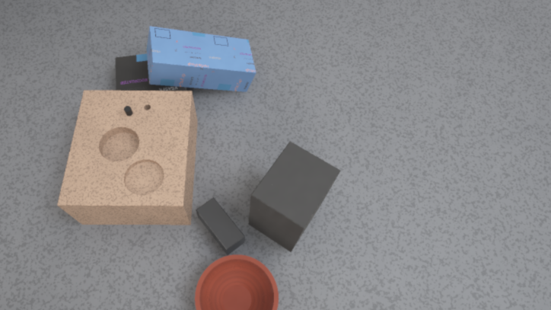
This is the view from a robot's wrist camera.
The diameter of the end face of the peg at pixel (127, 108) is 0.3 inches.
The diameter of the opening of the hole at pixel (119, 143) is 1.8 inches.
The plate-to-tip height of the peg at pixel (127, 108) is 0.4 inches.
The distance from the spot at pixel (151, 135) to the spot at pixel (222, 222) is 5.1 inches.
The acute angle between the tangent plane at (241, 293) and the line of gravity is 90°.
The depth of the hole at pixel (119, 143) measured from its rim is 0.5 inches.
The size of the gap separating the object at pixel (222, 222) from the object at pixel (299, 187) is 0.7 inches.
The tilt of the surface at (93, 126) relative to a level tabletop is 0°.
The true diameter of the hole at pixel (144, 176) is 1.7 inches.
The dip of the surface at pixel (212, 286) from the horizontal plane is 47°.
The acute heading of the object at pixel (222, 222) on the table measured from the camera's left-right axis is 50°.
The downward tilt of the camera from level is 61°.
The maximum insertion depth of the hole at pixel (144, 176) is 0.2 inches.
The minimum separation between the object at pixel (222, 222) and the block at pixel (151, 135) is 0.3 inches.
